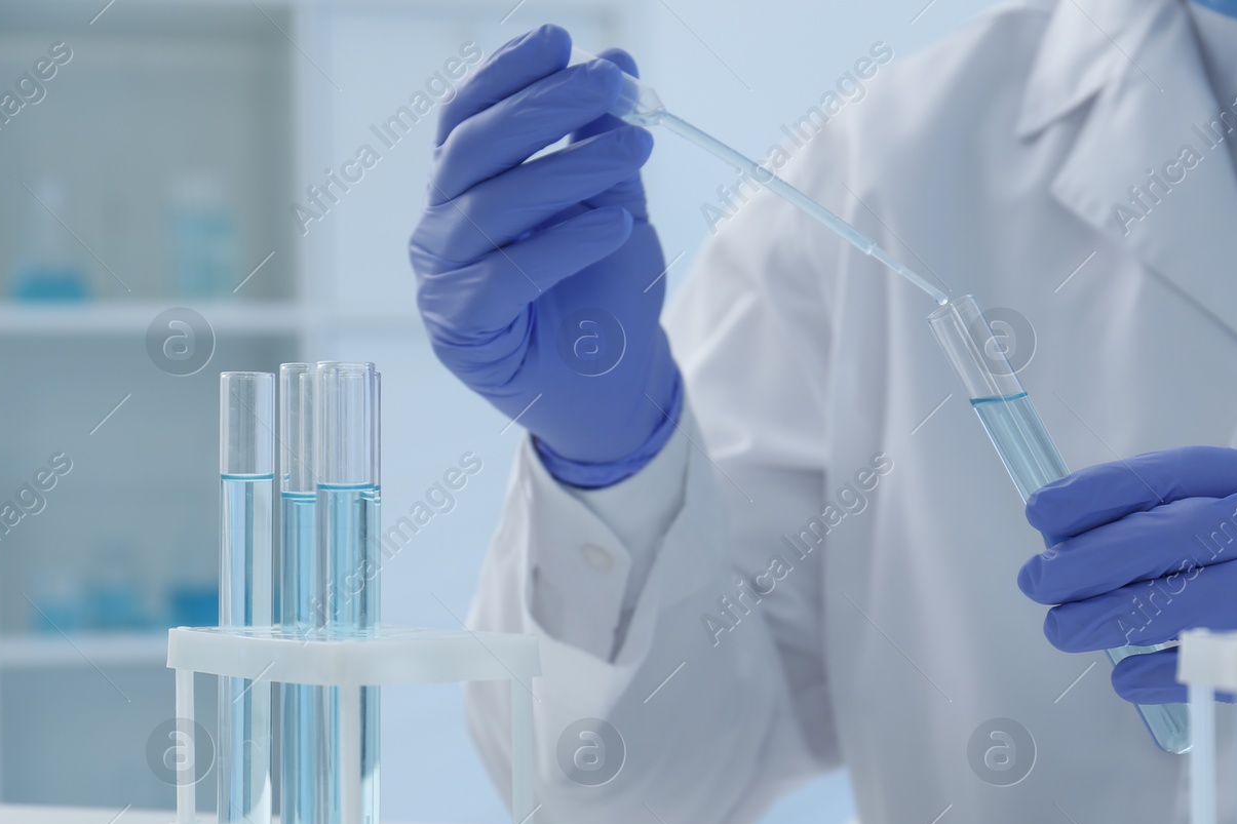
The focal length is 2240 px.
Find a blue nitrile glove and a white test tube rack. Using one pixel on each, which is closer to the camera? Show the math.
Blue nitrile glove: pixel (550, 260), depth ≈ 71.4 cm
White test tube rack: pixel (353, 676), depth ≈ 53.8 cm
Comparison: 53.8 < 71.4
Answer: white test tube rack
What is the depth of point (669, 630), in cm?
83.3
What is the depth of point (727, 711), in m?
0.863
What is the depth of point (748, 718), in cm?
87.7
